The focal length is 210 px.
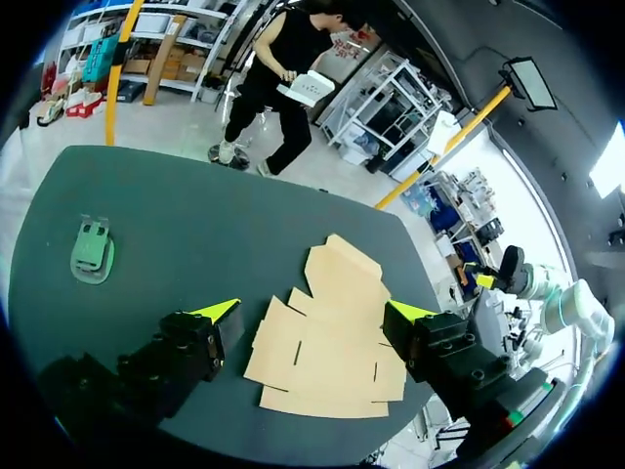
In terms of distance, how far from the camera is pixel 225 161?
4.565 ft

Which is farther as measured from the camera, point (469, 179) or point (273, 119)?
point (469, 179)

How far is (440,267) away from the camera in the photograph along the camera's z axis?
307.2 centimetres

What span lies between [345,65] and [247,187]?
3.205 metres

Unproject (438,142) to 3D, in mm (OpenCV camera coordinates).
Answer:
(617, -431, 822)

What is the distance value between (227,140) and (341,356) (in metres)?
1.491

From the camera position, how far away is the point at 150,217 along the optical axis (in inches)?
10.21

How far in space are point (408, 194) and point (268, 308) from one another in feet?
12.859

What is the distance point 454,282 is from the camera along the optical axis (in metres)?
2.148

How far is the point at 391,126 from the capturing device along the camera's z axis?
2.935m

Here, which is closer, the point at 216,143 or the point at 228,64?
the point at 216,143

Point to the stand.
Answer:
(94, 251)

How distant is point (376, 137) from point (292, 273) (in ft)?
10.889

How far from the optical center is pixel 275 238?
0.396 meters

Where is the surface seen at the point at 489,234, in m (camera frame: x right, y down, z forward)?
(3.538, 0.121, 3.048)

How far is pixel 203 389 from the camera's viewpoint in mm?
176

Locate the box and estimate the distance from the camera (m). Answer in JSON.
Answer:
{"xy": [328, 343], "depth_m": 0.326}

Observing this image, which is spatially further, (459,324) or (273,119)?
(273,119)

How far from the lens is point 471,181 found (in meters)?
3.762
